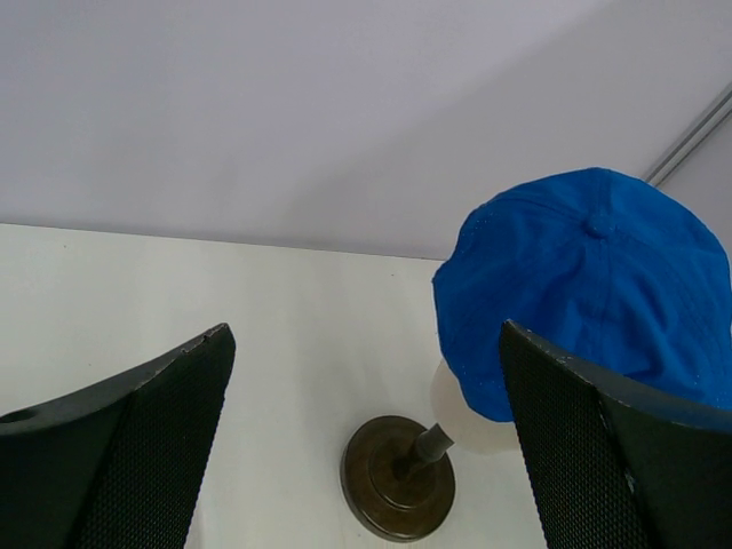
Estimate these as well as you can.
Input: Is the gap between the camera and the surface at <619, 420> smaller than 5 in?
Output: yes
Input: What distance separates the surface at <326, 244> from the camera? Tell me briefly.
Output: The depth at the surface at <326, 244> is 32.5 in.
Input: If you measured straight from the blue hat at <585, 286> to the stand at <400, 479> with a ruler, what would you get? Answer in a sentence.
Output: Going straight from the blue hat at <585, 286> to the stand at <400, 479> covers 15.6 in.
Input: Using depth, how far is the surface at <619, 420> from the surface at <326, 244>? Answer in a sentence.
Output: Measured in 3D, the distance from the surface at <619, 420> to the surface at <326, 244> is 29.9 in.
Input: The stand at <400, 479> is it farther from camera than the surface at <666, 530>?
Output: yes
